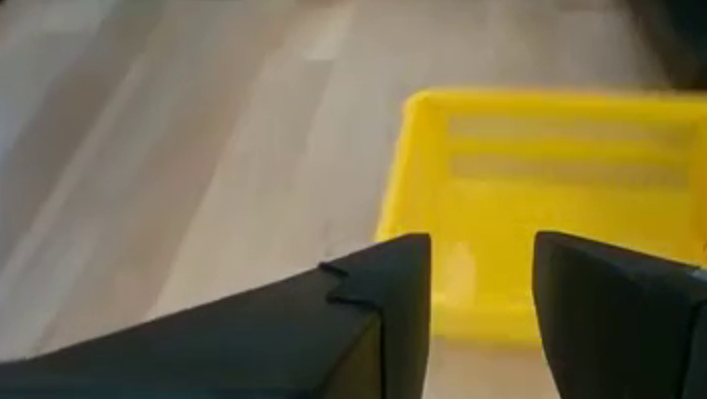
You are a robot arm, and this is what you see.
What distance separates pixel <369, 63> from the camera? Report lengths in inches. I'd say 16.9 inches.
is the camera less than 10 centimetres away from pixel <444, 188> No
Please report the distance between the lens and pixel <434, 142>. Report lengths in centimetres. 32.6 centimetres.
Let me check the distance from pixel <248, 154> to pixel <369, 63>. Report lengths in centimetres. approx 10.2 centimetres
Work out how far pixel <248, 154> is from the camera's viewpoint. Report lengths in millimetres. Somewhere near 394 millimetres.
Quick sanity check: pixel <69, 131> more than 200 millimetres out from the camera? Yes
